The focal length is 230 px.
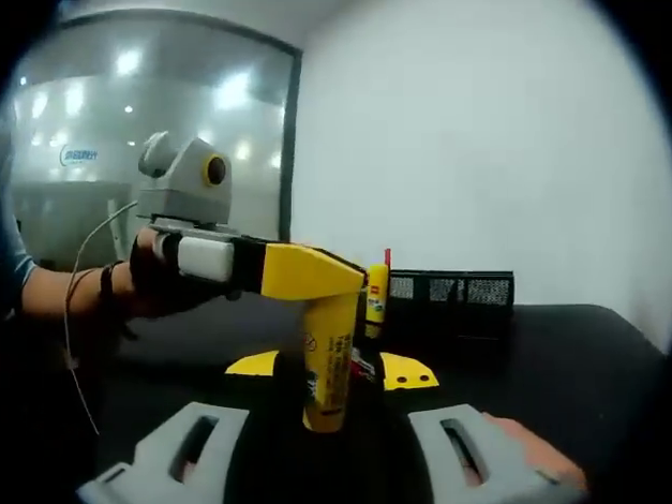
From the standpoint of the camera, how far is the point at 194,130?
0.763 meters

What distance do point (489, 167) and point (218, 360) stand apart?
681 millimetres

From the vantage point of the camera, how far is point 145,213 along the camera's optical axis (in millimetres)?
117

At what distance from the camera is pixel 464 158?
50.7cm

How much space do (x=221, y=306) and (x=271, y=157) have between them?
834 mm

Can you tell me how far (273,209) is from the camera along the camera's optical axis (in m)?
1.071

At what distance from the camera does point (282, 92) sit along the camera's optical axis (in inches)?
42.12

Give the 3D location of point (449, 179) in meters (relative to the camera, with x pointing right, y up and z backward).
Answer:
(0.313, 0.198, -0.546)

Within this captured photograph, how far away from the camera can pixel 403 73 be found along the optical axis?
61.3 centimetres

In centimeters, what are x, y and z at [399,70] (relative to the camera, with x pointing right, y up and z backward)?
(23.9, 67.9, -62.2)

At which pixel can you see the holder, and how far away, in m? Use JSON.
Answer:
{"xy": [454, 288], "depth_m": 0.283}

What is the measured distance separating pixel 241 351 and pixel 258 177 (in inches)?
36.58

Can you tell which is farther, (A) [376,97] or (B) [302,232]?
(B) [302,232]

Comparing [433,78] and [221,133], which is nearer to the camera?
[433,78]

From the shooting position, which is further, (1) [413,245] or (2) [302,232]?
(2) [302,232]

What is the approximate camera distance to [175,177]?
0.116 metres

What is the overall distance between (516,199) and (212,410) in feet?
2.052

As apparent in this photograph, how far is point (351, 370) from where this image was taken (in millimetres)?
213
